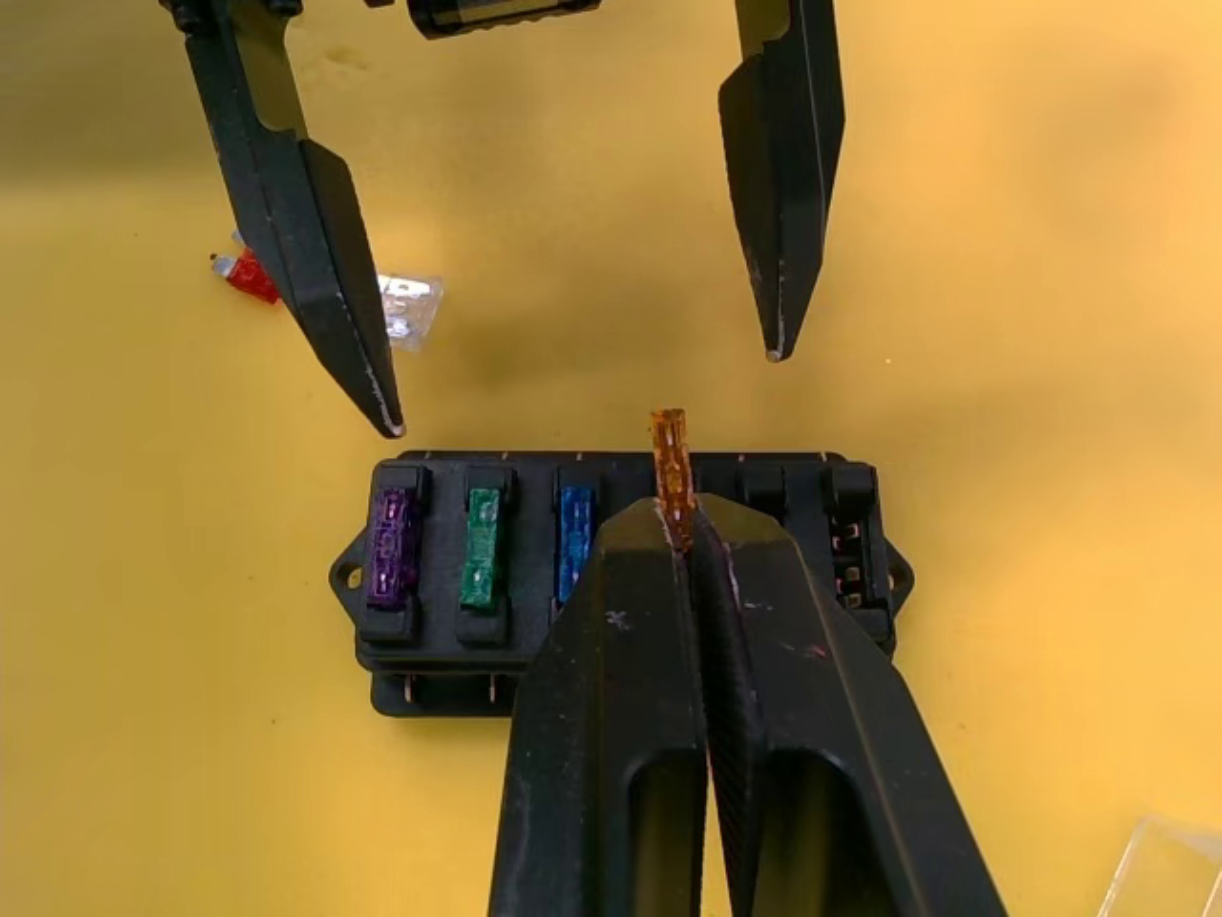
Which is nearer to the camera, would you say: the blue fuse seen at [575, 497] or the orange fuse seen at [676, 495]?
the orange fuse
What size is the purple fuse seen at [392, 562] along its longest edge? Answer in cm.
Looks like 2.2 centimetres.
Tell me how far it is between the purple fuse seen at [392, 562] and the blue fuse seen at [575, 497]. Answer in cm.
3.5 centimetres
Camera distance of the purple fuse seen at [392, 562]? Answer in cm.
Roughly 13.3 centimetres from the viewpoint.
Tell me how far it is between the orange fuse seen at [676, 495] and the green fuse seen at [485, 530]. Answer in cm.
5.4 centimetres
